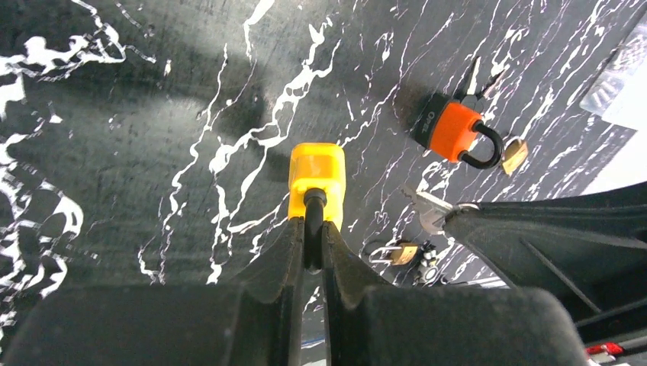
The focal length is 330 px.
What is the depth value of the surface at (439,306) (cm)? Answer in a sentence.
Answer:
I'd estimate 3.2 cm.
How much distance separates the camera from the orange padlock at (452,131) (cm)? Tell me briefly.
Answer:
Roughly 26.0 cm from the viewpoint.
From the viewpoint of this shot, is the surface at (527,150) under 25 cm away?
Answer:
No.
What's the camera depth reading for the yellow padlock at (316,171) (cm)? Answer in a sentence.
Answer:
I'd say 15.2 cm.
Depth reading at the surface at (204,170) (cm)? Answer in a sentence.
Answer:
The depth is 20.8 cm.
